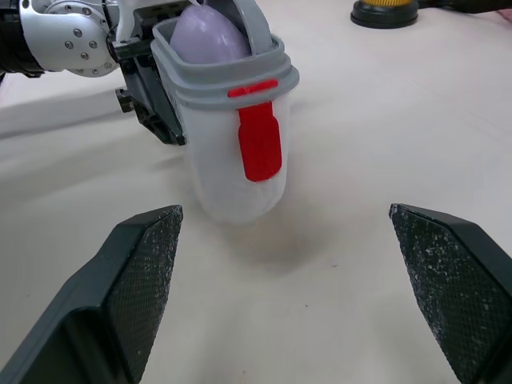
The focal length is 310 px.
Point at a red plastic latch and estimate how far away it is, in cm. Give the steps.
Position in the image: (260, 143)
Opposite edges: (254, 106), (266, 179)
Span in the image = √((266 − 254)² + (179 − 106)²) = 74 px
Real span ≈ 2.6 cm
Distance = focal length × real span / span in the image = 310 × 2.6 / 74 = 10.9 cm
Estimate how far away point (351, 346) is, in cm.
11.1
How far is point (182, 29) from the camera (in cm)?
11.3
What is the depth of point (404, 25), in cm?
40.4
